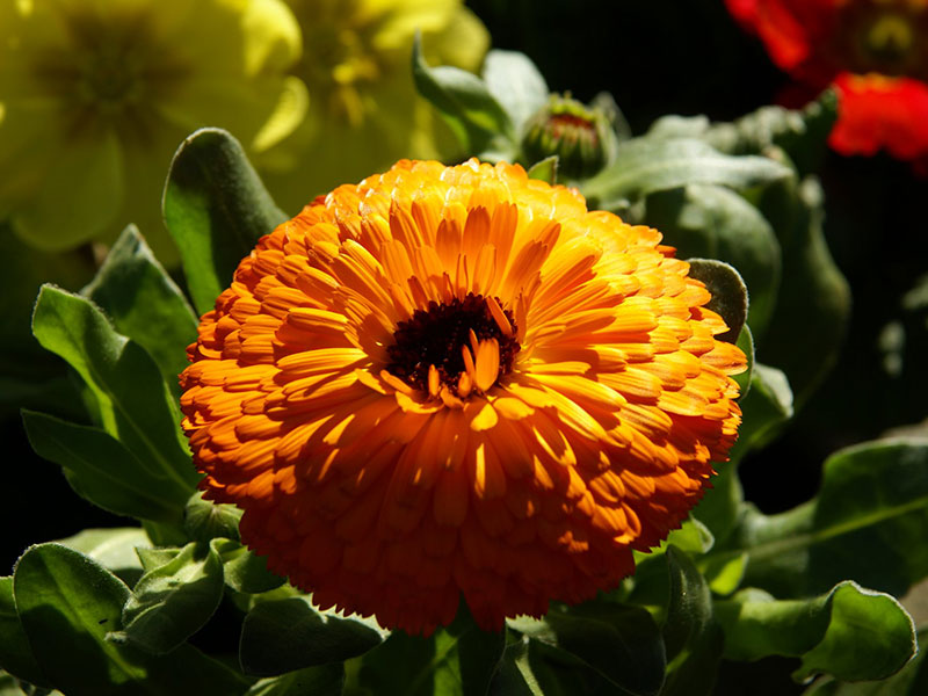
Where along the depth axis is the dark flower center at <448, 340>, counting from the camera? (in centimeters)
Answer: The depth is 19.5 cm.
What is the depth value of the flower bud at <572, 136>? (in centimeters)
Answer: That's 22.8 cm.
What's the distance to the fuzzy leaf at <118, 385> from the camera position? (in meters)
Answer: 0.217 m, roughly.
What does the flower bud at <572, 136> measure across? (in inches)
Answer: Approximately 0.5 in.
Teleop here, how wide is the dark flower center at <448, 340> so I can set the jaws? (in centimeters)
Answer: That'd be about 1.5 cm.
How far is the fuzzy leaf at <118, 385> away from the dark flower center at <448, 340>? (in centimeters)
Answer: approx 5.0 cm
